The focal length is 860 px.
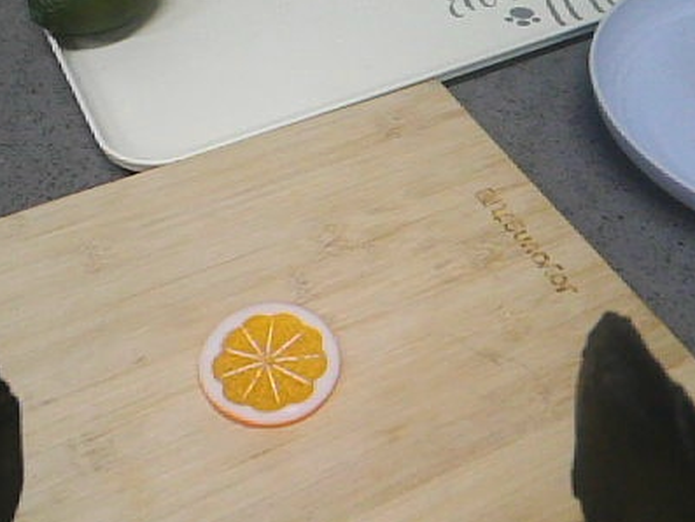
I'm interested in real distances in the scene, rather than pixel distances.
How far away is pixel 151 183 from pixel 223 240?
0.053 m

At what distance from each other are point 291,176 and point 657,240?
17.6 centimetres

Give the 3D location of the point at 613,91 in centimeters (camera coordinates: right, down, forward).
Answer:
(14.2, -9.1, 46.3)

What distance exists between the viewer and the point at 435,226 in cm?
39.9

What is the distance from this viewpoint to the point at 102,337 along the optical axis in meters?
0.356

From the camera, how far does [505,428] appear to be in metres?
0.335

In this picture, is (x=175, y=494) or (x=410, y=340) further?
(x=410, y=340)

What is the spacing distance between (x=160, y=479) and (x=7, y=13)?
1.141ft

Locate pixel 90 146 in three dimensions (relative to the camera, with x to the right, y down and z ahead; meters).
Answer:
(-0.137, -0.061, 0.452)

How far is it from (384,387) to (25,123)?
25.8 centimetres

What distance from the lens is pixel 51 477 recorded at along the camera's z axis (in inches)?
12.49

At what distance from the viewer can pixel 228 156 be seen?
1.400 feet

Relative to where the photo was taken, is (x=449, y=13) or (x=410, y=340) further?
(x=449, y=13)

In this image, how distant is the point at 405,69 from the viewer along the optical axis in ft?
1.614

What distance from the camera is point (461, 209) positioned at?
40.6 centimetres

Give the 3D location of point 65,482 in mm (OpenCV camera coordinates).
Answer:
(-103, 81, 316)

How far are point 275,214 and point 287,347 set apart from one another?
77mm

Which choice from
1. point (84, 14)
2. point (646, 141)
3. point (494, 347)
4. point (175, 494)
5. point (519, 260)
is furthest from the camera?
point (84, 14)

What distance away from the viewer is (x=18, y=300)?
368mm

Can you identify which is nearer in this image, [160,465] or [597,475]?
[597,475]

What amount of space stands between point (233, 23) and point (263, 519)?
32.0cm

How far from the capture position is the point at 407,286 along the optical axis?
0.377m

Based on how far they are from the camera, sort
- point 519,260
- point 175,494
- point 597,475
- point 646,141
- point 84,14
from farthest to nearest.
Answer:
point 84,14
point 646,141
point 519,260
point 175,494
point 597,475
